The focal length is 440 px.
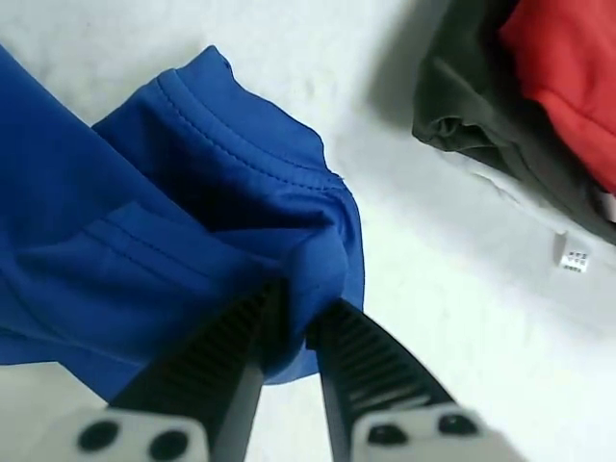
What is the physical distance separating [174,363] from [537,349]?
183mm

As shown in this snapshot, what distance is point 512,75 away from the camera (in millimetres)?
164

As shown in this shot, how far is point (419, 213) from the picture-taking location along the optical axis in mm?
208

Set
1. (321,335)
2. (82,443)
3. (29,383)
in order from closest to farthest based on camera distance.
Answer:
(82,443) < (321,335) < (29,383)

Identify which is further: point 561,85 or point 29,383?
point 29,383

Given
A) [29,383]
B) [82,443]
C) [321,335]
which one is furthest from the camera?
[29,383]

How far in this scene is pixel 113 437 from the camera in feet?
0.237

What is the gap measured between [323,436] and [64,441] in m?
0.147

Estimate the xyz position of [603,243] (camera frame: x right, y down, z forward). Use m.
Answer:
(0.143, 0.009, 0.208)

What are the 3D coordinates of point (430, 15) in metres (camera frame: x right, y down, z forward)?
(0.063, -0.102, 0.215)

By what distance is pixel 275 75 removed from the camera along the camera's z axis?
8.07 inches

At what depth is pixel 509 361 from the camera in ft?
0.682

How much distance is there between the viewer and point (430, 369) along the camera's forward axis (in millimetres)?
204

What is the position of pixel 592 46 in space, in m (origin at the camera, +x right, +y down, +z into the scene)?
(0.099, -0.061, 0.149)

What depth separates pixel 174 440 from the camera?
0.238 feet

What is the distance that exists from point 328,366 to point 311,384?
0.345 feet

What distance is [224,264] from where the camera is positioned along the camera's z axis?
0.140 meters

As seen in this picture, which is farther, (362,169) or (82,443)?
(362,169)

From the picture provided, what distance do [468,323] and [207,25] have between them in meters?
0.185

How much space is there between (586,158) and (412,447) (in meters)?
0.135

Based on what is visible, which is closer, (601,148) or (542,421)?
(601,148)

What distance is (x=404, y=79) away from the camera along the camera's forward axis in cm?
21.1

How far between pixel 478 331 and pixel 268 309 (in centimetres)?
13.0
